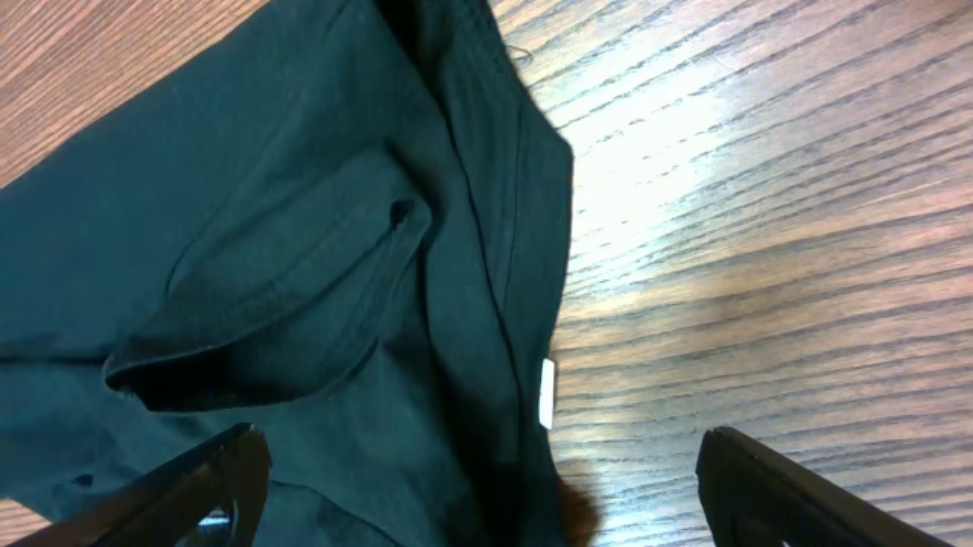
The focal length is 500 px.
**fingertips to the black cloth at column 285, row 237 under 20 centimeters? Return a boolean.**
true

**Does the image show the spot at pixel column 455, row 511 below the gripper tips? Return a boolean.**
true

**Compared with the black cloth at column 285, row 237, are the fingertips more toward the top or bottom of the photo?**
bottom

